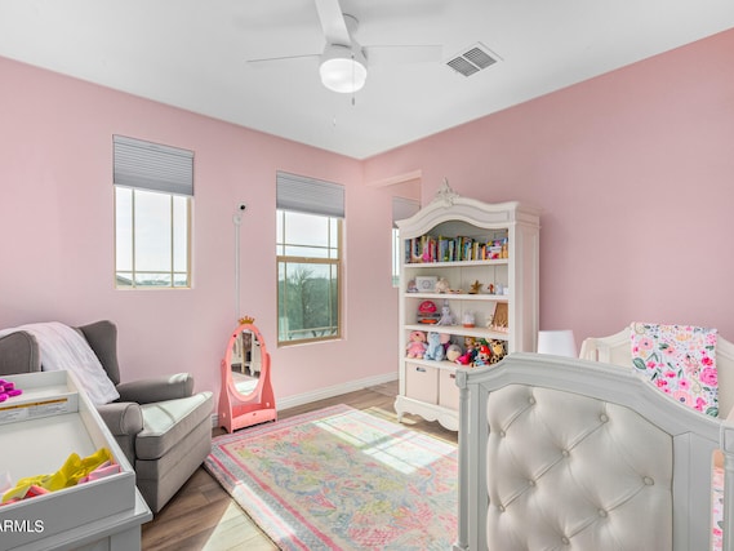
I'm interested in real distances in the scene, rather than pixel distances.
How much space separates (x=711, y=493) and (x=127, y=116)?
3651 millimetres

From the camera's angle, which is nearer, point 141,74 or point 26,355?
point 26,355

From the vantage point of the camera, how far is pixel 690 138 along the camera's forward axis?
2.27m

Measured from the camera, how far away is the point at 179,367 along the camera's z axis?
3.13 meters

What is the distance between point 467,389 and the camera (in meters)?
1.41

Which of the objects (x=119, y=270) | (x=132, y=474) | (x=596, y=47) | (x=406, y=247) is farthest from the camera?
(x=406, y=247)

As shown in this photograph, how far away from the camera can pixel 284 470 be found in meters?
2.52

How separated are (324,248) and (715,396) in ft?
10.6

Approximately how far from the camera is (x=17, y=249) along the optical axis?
2.46 m

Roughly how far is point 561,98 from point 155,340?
3494 mm

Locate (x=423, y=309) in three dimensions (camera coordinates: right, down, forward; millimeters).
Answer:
(514, 304, 3559)

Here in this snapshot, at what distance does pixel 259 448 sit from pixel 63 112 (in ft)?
8.73

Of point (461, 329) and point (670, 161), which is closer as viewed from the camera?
point (670, 161)

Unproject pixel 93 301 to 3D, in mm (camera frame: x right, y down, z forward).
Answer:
(-1914, 181, 2747)

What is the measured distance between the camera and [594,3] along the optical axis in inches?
75.4

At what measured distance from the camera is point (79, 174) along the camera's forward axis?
8.83ft

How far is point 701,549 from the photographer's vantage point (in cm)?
93

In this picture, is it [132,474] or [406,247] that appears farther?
[406,247]

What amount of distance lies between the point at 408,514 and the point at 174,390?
1630mm

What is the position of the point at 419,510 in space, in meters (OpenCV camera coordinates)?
(0.28, 1.26, 2.11)

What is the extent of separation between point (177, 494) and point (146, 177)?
221cm

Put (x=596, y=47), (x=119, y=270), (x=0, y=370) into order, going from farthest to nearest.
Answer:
(x=119, y=270)
(x=596, y=47)
(x=0, y=370)

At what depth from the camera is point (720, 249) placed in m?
2.16
